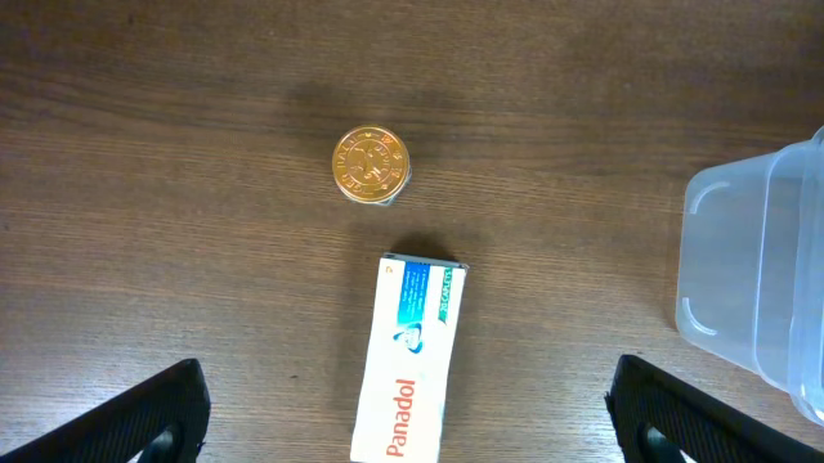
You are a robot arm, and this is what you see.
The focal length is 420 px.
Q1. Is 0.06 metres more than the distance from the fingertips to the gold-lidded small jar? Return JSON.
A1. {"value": false}

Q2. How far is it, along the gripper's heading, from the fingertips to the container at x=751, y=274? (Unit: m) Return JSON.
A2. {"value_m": 0.097}

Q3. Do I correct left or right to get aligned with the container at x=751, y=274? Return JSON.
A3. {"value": "right"}

